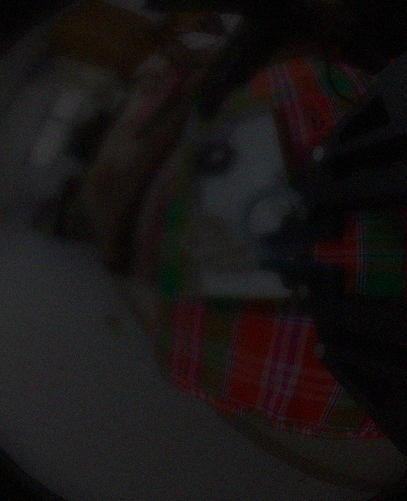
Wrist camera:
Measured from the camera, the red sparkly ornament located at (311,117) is 19 cm away.
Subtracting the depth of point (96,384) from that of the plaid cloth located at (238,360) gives -34 cm.
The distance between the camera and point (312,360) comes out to 15 cm.
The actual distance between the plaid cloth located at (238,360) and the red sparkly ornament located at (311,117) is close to 33 cm.
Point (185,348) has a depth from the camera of 27 cm.
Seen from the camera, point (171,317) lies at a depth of 29 cm.
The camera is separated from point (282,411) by 15 cm.
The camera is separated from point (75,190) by 169 cm.
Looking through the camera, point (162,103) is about 52 cm away.
